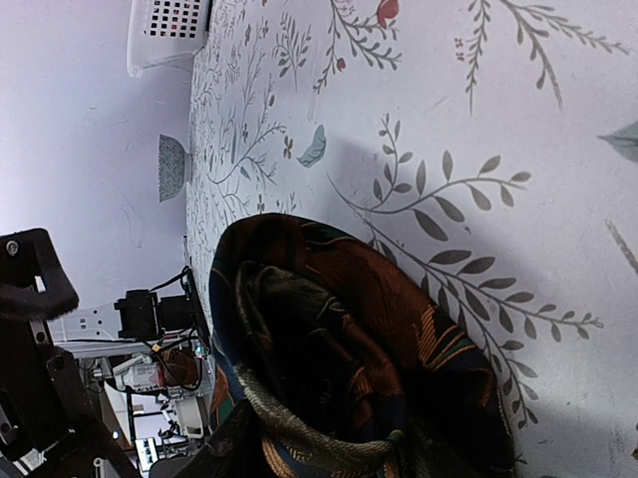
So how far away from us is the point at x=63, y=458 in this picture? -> Approximately 4.7 inches.
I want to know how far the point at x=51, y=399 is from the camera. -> Roughly 5.3 inches.
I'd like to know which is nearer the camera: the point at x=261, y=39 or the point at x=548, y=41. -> The point at x=548, y=41 is closer.
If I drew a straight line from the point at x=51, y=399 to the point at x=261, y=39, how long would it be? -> It comes to 10.1 inches.
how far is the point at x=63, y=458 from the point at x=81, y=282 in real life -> roughly 27.0 inches
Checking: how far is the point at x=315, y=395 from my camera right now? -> 3.3 inches or so.
